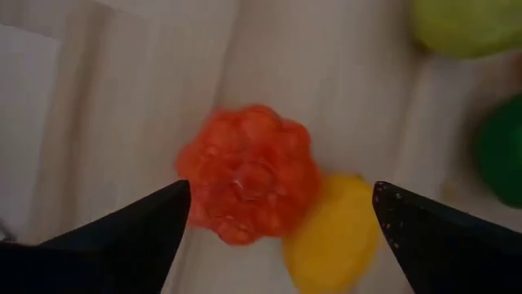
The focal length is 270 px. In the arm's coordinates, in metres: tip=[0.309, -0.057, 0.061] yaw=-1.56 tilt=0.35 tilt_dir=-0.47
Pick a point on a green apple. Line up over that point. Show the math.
Green apple: pixel (468, 28)
Where the gripper would land: (276, 187)
Gap right in the image ≈ 0.107 m
Gap up in the image ≈ 0.083 m
Image right, in the arm's axes = (cos(yaw), sin(yaw)) = (cos(-1.56), sin(-1.56)) = (0.011, -1.000)
Image up, in the arm's axes = (-sin(yaw), cos(yaw)) = (1.000, 0.011)
Move = gap right × image right + gap up × image up = 0.107 × (0.011, -1.000) + 0.083 × (1.000, 0.011) = (0.084, -0.106) m
Target = tip + move = (0.309, -0.057) + (0.084, -0.106) = (0.393, -0.163) m
Length of the move = √(0.084² + (-0.106)²) = 0.135 m
Already lined up (within 0.02 m)? 0.135 ≥ 0.02, so no
